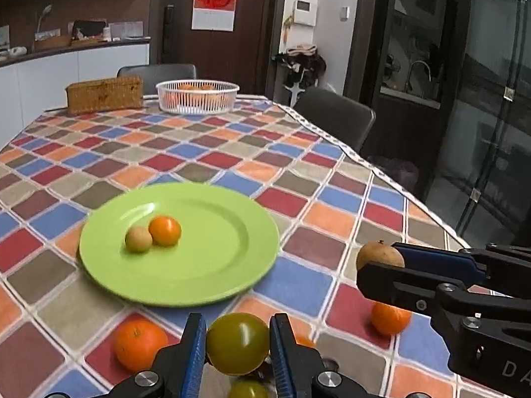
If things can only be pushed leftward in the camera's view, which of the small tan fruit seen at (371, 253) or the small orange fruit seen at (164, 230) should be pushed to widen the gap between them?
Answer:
The small orange fruit
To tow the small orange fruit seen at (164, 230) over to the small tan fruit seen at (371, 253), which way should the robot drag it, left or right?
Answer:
Right
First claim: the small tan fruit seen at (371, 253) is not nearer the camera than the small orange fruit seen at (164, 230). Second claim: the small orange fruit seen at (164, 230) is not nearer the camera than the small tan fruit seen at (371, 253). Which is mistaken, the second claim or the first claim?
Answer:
The first claim
